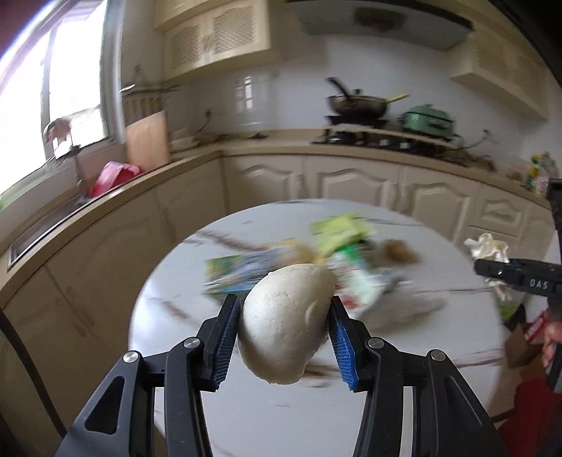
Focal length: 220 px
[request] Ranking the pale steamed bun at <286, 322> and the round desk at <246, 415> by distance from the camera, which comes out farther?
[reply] the round desk
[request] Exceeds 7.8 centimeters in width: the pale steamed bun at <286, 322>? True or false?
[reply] false
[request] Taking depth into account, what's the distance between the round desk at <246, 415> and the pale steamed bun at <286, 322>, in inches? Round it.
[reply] 5 inches
